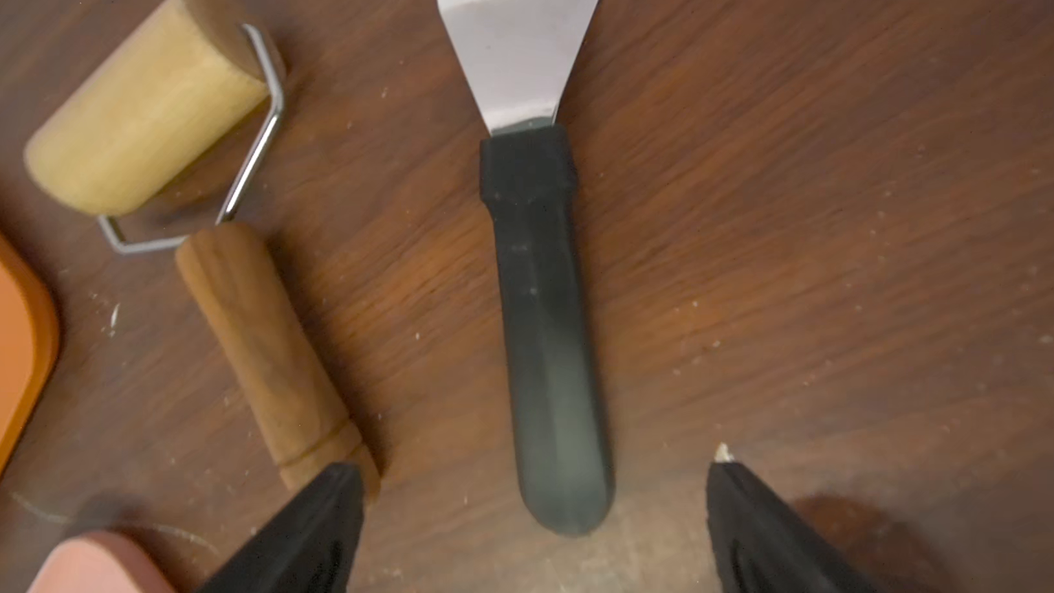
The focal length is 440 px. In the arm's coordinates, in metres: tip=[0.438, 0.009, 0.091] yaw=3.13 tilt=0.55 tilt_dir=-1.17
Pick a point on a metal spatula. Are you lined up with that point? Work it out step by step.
Metal spatula: at (545, 320)
Going straight down, the gripper lands at: (541, 408)
Error right in the image ≈ 0.002 m
Error up in the image ≈ 0.028 m
Image right, in the arm's axes = (cos(yaw), sin(yaw)) = (cos(3.13), sin(3.13)) = (-1.000, 0.012)
Image up, in the arm's axes = (-sin(yaw), cos(yaw)) = (-0.012, -1.000)
Move = error right × image right + error up × image up = 0.002 × (-1.000, 0.012) + 0.028 × (-0.012, -1.000) = (-0.002, -0.028) m
New position = tip + move = (0.438, 0.009) + (-0.002, -0.028) = (0.436, -0.019) m
Length of the move = √((-0.002)² + (-0.028)²) = 0.028 m
Lined up (within 0.02 m)? 0.028 ≥ 0.02, so no
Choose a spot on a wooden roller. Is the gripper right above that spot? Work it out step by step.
Wooden roller: at (155, 105)
Going straight down, the gripper lands at: (541, 408)
Error right in the image ≈ -0.137 m
Error up in the image ≈ 0.097 m
Image right, in the arm's axes = (cos(yaw), sin(yaw)) = (cos(3.13), sin(3.13)) = (-1.000, 0.012)
Image up, in the arm's axes = (-sin(yaw), cos(yaw)) = (-0.012, -1.000)
Move = error right × image right + error up × image up = -0.137 × (-1.000, 0.012) + 0.097 × (-0.012, -1.000) = (0.136, -0.099) m
New position = tip + move = (0.438, 0.009) + (0.136, -0.099) = (0.574, -0.090) m
Length of the move = √(0.136² + (-0.099)²) = 0.168 m
Lined up (within 0.02 m)? 0.168 ≥ 0.02, so no
